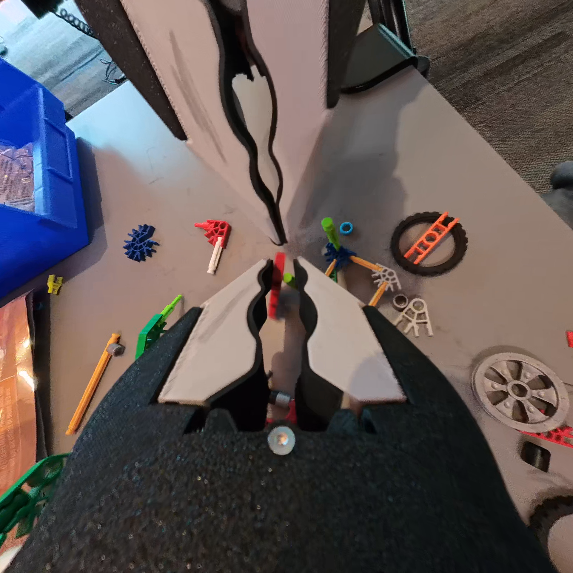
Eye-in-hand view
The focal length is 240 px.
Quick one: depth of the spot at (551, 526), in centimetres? Somewhere near 11.2 cm.
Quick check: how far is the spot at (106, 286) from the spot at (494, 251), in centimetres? The distance is about 32.2 cm.
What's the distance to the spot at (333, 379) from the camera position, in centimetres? About 6.8 cm from the camera.
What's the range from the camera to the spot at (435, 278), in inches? It's 6.3 in away.
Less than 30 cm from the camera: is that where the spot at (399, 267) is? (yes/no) yes
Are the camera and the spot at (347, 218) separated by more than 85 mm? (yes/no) yes
